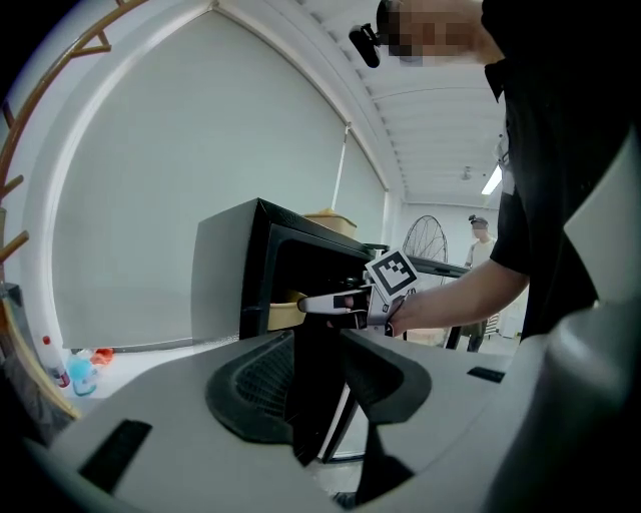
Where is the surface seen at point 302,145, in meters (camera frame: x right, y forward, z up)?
(-0.112, 0.989, 0.841)

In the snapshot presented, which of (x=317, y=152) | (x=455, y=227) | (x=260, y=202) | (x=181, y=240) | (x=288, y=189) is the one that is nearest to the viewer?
(x=260, y=202)

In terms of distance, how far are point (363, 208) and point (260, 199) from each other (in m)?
1.986

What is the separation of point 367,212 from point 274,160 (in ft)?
5.056

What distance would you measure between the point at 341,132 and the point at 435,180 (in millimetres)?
2281

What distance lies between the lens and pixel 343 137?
1.364 metres

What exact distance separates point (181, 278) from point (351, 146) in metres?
1.947

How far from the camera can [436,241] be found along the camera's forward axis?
2.737m

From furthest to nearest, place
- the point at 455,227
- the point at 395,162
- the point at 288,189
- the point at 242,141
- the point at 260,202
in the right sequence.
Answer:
the point at 455,227 > the point at 395,162 > the point at 288,189 > the point at 242,141 > the point at 260,202

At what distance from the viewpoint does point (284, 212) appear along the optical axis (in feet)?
0.523

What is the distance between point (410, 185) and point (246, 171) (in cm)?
329.4

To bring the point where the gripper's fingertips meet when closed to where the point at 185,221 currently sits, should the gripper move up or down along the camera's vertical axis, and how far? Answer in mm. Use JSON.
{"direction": "up", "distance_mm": 209}

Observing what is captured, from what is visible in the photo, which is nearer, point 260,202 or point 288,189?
point 260,202

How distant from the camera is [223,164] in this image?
614mm

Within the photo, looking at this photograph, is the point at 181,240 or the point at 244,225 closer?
the point at 244,225

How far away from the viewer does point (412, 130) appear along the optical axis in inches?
58.17

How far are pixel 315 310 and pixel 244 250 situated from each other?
141 millimetres

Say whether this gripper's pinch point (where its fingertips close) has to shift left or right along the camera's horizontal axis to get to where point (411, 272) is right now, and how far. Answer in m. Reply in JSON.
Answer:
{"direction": "right", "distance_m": 0.130}

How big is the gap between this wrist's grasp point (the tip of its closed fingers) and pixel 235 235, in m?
0.128

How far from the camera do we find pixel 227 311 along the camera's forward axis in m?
0.149

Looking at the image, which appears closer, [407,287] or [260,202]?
[260,202]

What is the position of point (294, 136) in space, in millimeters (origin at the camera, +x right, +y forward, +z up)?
(-164, 913, 865)

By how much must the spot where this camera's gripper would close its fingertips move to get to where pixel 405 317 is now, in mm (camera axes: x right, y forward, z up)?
(131, 102, -43)

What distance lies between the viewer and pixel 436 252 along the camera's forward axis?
2701mm

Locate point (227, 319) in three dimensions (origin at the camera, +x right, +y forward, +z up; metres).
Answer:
(-0.101, 0.148, -0.070)

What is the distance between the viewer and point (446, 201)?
2.654 metres

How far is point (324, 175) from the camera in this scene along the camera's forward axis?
48.67 inches
